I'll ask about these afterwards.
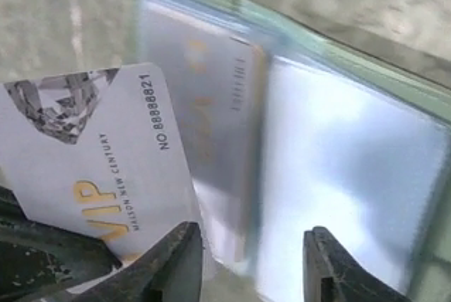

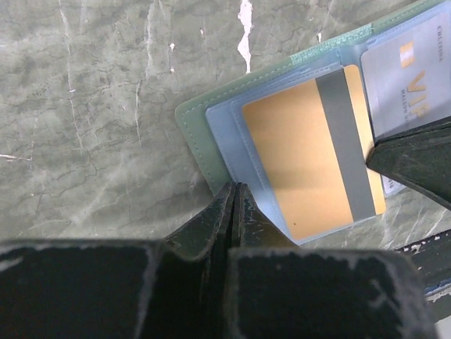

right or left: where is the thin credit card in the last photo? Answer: Right
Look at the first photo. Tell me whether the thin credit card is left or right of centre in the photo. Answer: Left
